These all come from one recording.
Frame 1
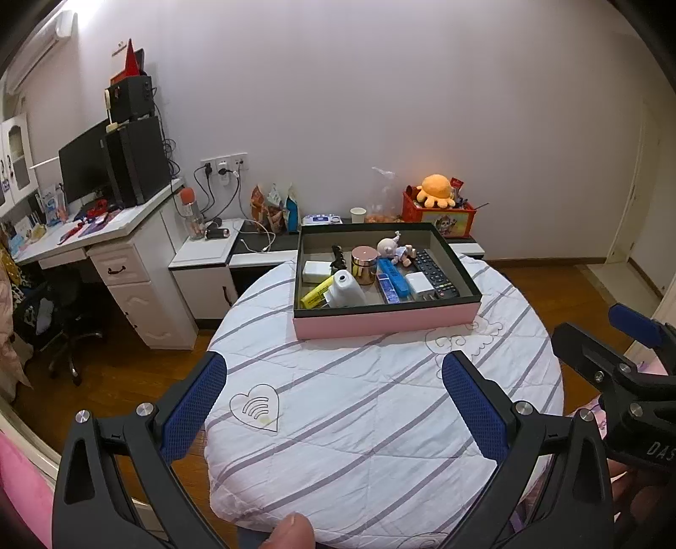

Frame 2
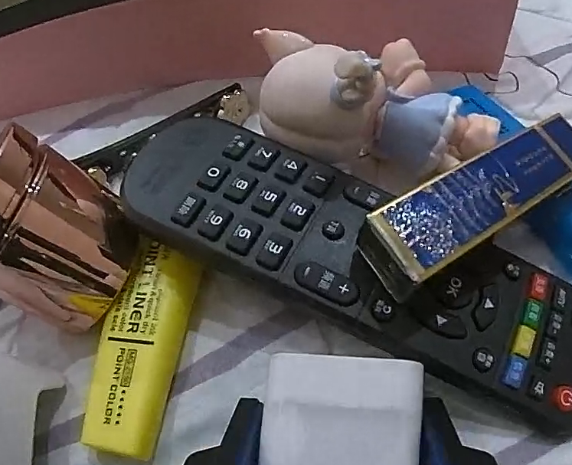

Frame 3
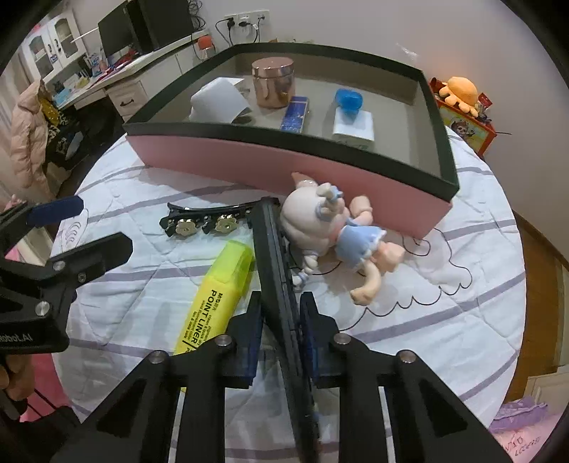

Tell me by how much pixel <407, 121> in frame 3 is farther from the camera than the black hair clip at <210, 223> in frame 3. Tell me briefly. 0.051 m behind.
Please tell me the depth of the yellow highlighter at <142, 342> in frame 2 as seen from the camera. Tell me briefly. 0.123 m or so.
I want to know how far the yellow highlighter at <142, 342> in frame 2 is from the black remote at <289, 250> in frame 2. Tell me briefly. Estimated: 0.048 m.
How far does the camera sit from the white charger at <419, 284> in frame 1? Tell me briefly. Estimated at 0.422 m.
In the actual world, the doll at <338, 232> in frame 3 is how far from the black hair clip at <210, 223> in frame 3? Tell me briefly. Estimated: 0.088 m.
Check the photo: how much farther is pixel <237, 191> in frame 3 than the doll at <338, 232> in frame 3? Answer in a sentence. I'd say 0.053 m.
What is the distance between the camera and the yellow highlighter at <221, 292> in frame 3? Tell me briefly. Approximately 0.125 m.
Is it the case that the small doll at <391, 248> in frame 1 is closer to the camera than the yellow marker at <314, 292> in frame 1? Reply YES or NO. NO.
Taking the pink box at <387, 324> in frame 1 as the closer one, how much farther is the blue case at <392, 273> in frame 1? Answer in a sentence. The gap is 0.091 m.
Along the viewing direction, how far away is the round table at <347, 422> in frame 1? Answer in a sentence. The depth is 0.270 m.
